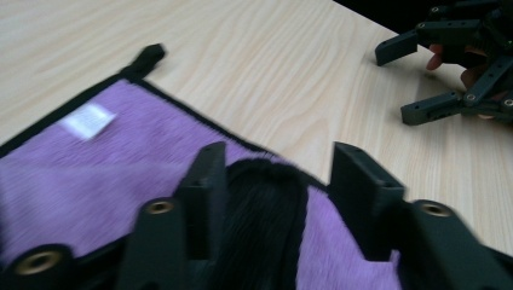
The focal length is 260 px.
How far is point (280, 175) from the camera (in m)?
0.168
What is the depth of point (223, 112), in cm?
19.6
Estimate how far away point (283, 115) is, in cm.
20.9
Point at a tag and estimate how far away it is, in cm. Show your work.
Location: (87, 120)
Edge pixels: (72, 133), (100, 106)
Size in pixels = sqrt((100 - 72)**2 + (133 - 106)**2) = 39 px
Physical size ~ 2.3 cm
Distance = focal length * physical size / size in pixels = 260 * 2.3 / 39 = 15.3 cm
